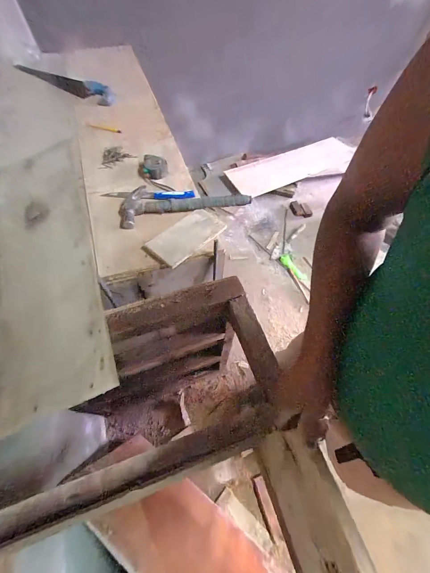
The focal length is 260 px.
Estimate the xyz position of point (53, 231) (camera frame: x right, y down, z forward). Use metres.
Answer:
(-0.367, -0.125, 0.583)

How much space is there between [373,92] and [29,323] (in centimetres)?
290.1

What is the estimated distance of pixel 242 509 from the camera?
98.6 cm

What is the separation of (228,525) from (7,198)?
127.1 cm

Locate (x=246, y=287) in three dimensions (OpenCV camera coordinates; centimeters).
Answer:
(18.1, 0.7, 150.1)

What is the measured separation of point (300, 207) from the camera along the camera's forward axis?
1.840 meters

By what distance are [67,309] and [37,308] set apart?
0.070 meters

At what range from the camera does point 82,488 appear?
397 millimetres

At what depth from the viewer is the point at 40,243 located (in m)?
0.578

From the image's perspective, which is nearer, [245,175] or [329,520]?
[329,520]

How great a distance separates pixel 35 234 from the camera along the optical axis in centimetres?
59.0

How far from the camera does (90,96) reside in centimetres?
99.7

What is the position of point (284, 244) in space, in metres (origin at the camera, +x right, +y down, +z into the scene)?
(0.446, -0.268, 1.651)

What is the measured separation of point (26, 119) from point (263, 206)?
132.3cm

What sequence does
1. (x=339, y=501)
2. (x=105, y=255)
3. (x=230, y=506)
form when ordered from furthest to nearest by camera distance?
(x=230, y=506) > (x=105, y=255) > (x=339, y=501)

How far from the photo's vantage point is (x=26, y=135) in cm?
103.7

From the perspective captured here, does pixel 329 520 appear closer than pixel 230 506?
Yes

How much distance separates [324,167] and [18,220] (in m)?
2.034

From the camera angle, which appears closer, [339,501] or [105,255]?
[339,501]

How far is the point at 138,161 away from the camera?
799 millimetres

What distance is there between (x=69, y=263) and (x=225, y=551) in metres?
1.034

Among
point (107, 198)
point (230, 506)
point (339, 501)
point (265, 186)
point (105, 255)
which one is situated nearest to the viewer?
point (339, 501)

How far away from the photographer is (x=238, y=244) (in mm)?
1637
